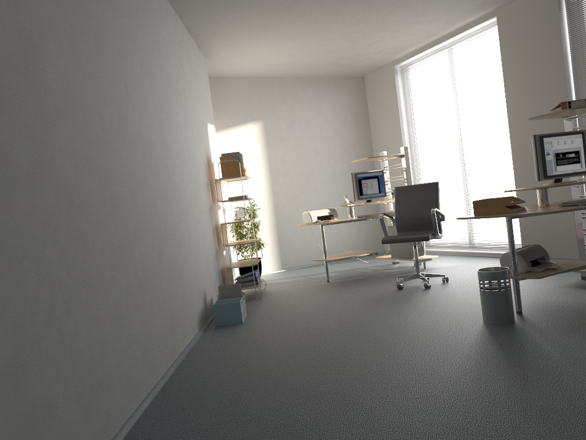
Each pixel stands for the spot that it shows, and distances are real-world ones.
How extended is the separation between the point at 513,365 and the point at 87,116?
8.31ft

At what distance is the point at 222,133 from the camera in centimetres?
747

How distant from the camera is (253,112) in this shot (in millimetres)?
7694

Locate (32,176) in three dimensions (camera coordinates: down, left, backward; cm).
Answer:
(-16, 98, -191)

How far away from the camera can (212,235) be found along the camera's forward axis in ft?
17.9

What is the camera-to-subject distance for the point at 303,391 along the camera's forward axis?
270cm

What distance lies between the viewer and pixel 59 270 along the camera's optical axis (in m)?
2.02

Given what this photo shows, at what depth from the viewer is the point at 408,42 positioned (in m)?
6.90

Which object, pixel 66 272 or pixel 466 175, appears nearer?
pixel 66 272

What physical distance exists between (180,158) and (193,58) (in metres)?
1.79

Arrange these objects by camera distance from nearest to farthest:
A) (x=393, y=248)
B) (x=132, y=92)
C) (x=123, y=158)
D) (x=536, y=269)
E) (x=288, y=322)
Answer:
(x=123, y=158), (x=132, y=92), (x=536, y=269), (x=288, y=322), (x=393, y=248)

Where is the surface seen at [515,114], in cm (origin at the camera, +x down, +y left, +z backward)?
(-125, -263, -599)

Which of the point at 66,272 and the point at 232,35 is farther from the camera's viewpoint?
the point at 232,35

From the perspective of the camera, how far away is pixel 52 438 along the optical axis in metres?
1.82

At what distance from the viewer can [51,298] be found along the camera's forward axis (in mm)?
1933

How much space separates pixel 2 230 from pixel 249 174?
6011mm

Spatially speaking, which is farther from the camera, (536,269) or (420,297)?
(420,297)

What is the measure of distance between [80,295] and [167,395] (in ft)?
3.27

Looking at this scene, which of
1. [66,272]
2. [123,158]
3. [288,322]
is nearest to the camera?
[66,272]

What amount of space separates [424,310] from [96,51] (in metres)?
3.05

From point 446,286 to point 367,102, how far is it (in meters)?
4.46

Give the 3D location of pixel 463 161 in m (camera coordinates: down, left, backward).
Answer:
(-0.79, -2.32, -6.90)

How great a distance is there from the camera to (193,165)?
493 centimetres
